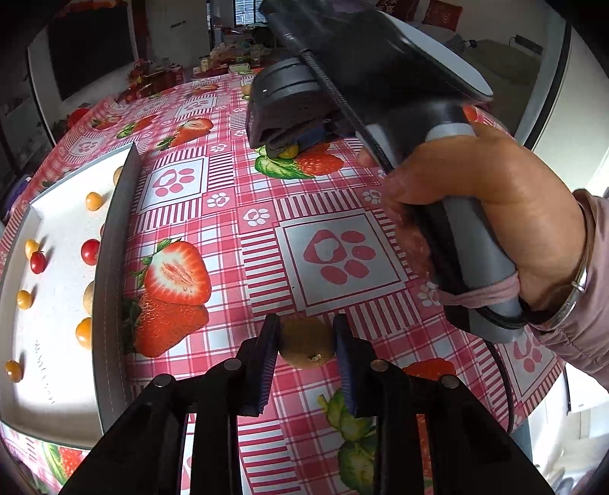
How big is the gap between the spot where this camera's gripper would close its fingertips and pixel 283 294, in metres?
0.022

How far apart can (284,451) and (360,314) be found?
0.089 metres

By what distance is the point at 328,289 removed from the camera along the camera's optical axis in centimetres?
14.2

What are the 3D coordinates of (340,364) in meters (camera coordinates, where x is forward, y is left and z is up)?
(0.094, -0.014, -0.045)

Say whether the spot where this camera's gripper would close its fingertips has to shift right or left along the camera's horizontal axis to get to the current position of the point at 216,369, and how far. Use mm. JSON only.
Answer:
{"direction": "left", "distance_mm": 32}

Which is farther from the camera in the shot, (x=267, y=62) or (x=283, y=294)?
(x=267, y=62)

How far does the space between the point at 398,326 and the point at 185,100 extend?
525mm

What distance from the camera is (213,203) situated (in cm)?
18.0

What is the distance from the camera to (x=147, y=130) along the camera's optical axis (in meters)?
0.280

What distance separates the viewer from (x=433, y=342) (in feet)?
0.406

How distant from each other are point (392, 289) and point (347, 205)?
0.078 metres

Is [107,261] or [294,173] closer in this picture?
[107,261]

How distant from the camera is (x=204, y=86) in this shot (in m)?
0.404

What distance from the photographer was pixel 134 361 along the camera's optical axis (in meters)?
0.108

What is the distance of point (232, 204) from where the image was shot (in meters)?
0.179

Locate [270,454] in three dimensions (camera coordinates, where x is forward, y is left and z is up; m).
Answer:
(0.088, 0.018, -0.098)

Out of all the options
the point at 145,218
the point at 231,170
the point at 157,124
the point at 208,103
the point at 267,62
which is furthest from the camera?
the point at 267,62

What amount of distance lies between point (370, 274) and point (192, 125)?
0.313 metres

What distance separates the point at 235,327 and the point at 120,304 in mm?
88

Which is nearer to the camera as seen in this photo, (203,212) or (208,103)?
(203,212)

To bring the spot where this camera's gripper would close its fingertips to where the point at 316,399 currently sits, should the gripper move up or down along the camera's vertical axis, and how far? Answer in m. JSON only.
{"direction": "down", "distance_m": 0.037}

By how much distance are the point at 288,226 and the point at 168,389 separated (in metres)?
0.131

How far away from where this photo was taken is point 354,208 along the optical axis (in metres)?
0.182

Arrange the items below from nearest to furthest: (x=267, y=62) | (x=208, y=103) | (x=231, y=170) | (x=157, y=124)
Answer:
(x=231, y=170) < (x=157, y=124) < (x=208, y=103) < (x=267, y=62)

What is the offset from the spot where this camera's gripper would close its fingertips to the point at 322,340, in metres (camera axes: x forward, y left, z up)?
(-0.027, -0.007, -0.002)

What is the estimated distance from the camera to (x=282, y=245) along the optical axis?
15.9 cm

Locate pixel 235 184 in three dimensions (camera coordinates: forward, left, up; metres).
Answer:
(0.194, 0.063, 0.067)
